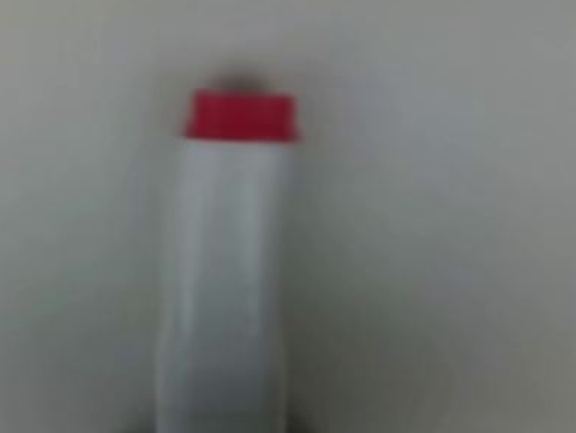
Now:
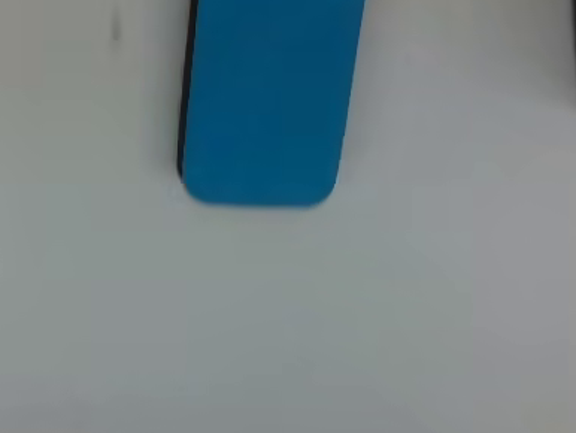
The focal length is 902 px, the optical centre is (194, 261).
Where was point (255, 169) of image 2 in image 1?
out of view
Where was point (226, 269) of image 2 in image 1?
out of view
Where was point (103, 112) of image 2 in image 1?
out of view
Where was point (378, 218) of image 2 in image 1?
out of view
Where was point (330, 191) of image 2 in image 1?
out of view
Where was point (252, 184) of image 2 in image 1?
out of view
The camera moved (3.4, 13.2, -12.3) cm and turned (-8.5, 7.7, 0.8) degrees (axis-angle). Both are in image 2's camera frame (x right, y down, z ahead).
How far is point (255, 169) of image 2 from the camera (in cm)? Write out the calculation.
In image 1: out of view, so can't triangulate
Depth ≈ 26.4 cm
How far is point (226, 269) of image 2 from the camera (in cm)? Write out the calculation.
In image 1: out of view, so can't triangulate
Depth ≈ 28.6 cm
